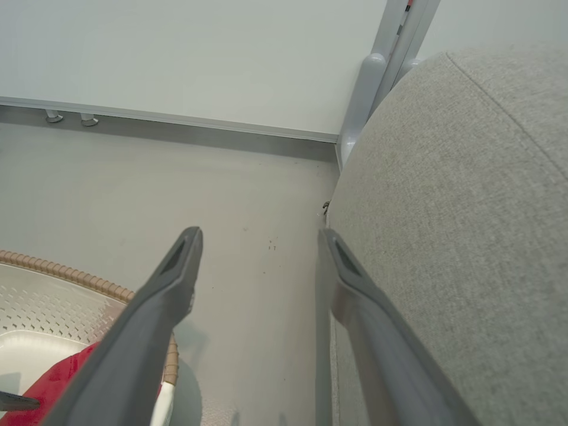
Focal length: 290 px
spatial distance the basket at x=18, y=284 to the spot at x=501, y=140 - 40.5 cm
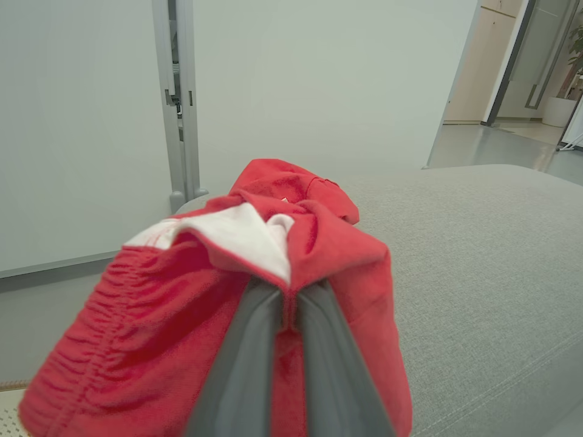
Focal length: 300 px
spatial distance the light-grey seat at x=496, y=242 to the spot at x=88, y=20 - 85.4 cm
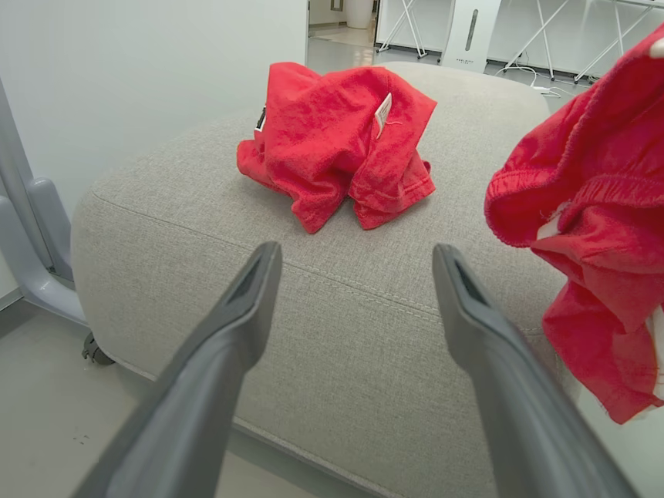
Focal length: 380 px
spatial distance the spot at x=323, y=55 to the light-grey seat at x=346, y=332 - 345.4 cm
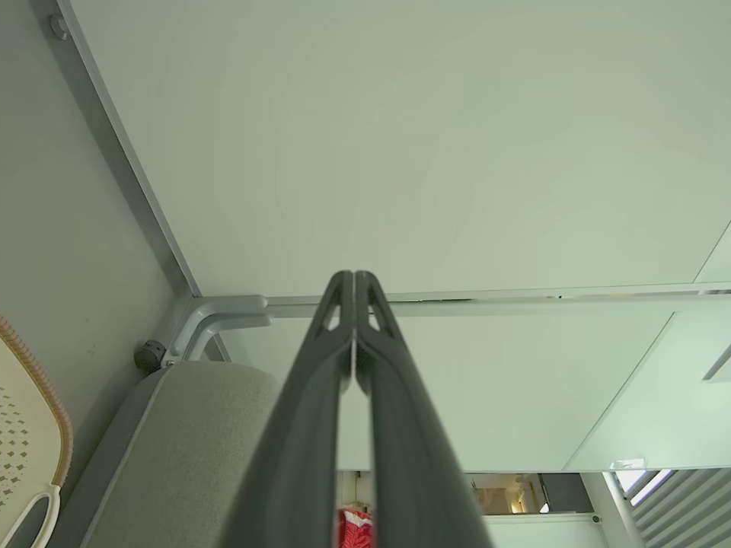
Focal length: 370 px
spatial distance the pale wall panel at x=426, y=151 to the spot at x=19, y=105 - 62.6 cm
